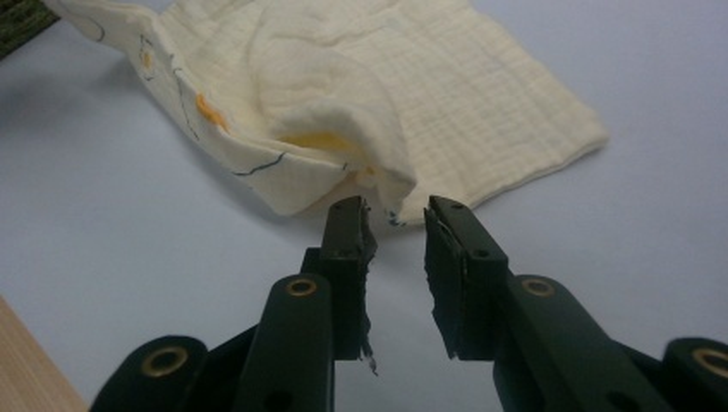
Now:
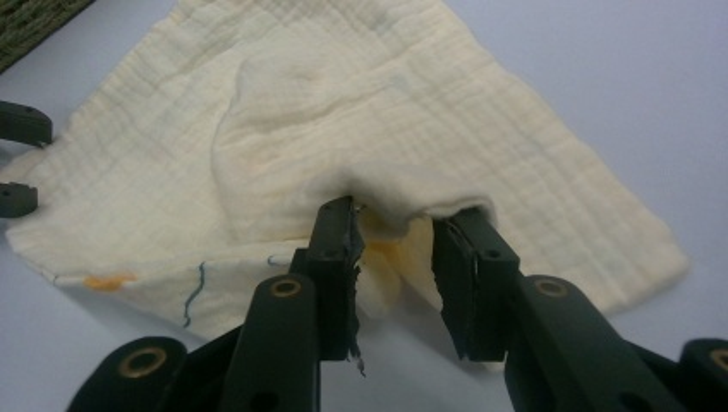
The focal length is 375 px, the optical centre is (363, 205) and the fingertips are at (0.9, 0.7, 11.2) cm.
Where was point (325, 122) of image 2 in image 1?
[333, 50]
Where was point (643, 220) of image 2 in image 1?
[576, 109]
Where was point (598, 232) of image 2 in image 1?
[543, 119]
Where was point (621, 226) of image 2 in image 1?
[561, 114]
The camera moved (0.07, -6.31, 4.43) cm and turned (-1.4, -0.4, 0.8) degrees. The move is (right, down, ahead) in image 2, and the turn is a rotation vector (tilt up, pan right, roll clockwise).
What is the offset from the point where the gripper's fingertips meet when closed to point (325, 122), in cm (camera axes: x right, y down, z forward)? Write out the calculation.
Match in image 1: (333, 50)
Lens distortion: small
With the camera's turn undone = (333, 50) rotated by (1.4, 0.4, -0.8) degrees = (333, 40)
Shift in y = 40 - 122 = -82 px
Pixels from centre = 40 - 205 = -165 px
Depth = (focal length × move down - pixels from centre × move ahead) / shift = (375 × (-6.31) - (-165) × 4.43) / (-82) = (-2366.25 - (-730.95)) / (-82) = -1635.3 / (-82) = 19.9 cm
Right of the camera = (x - centre x) × depth / focal length = (325 - 363) × 19.9 / 375 = -2.0 cm
Down from the camera = (y - centre y) × depth / focal length = (122 - 205) × 19.9 / 375 = -4.4 cm
From the fingertips = (right, down, depth) - fingertips = (-2.0, -4.4, 19.9) - (0.9, 0.7, 11.2) = (-2.9, -5.1, 8.7) cm
Is that point where the fingertips would close? no
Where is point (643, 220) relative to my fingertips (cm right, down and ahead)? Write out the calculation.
Match in image 1: (576, 109)
Lens distortion: small
With the camera's turn undone = (576, 109) rotated by (1.4, 0.4, -0.8) degrees = (579, 96)
Shift in y = 96 - 220 = -124 px
Pixels from centre = 96 - 205 = -109 px
Depth = (focal length × move down - pixels from centre × move ahead) / shift = (375 × (-6.31) - (-109) × 4.43) / (-124) = (-2366.25 - (-482.87)) / (-124) = -1883.38 / (-124) = 15.2 cm
Right of the camera ≈ 11.5 cm
Down from the camera ≈ 0.6 cm
From the fingertips = (right, down, depth) - fingertips = (11.5, 0.6, 15.2) - (0.9, 0.7, 11.2) = (10.6, -0.1, 4.0) cm
Is that point where the fingertips would close? no
